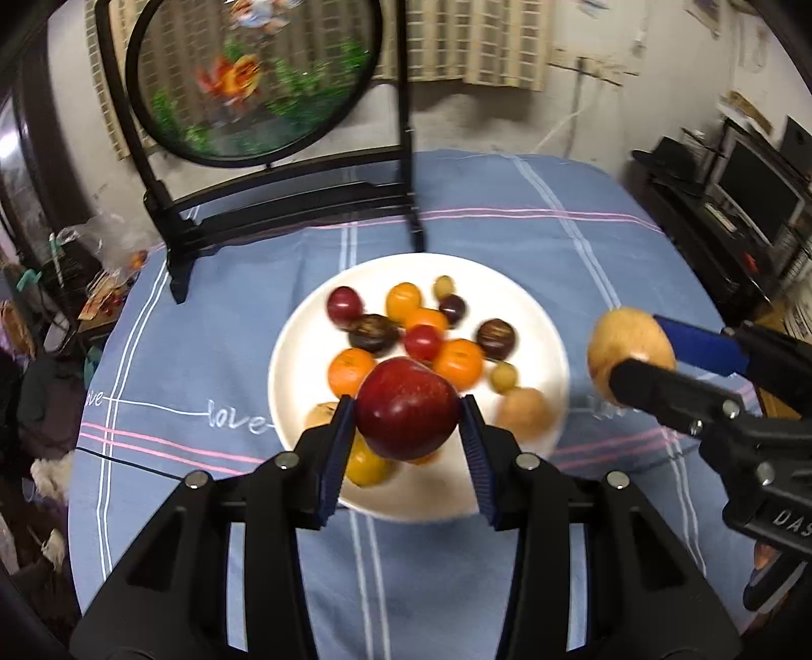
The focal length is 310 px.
The black stand located at [187, 241] sits 14.2 inches from the camera.
The pale yellow fruit located at [624, 333] sits 3.8 inches from the camera.
The red fruit located at [407, 408] sits 4.2 inches from the camera.
The white plate sits 8.2 inches from the camera.
In reality, the red fruit located at [407, 408] is 1.5 inches wide.
